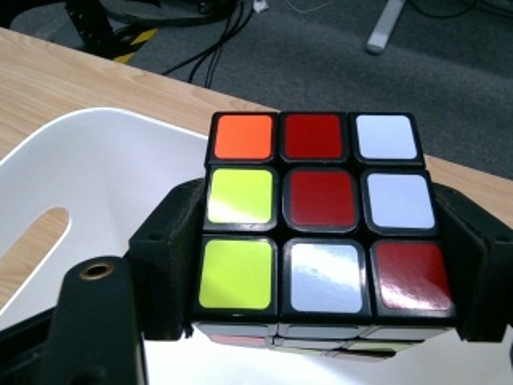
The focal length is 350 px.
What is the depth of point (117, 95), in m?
0.380
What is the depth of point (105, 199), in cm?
21.9
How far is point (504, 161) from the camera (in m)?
1.124
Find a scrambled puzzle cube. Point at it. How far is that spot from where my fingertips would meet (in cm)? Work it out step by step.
Where the fingertips would meet: pixel (310, 212), depth ≈ 11.2 cm
Scrambled puzzle cube: pixel (318, 217), depth ≈ 8.7 cm
Ahead = object depth − fingertip depth = 8.7 − 11.2 = -2.5 cm
Right of the fingertips ≈ 0.0 cm
Down from the fingertips ≈ 0.0 cm
Total distance = √(ahead² + right² + down²) = √((-2.5)² + 0.0² + 0.0²) = 2.5 cm
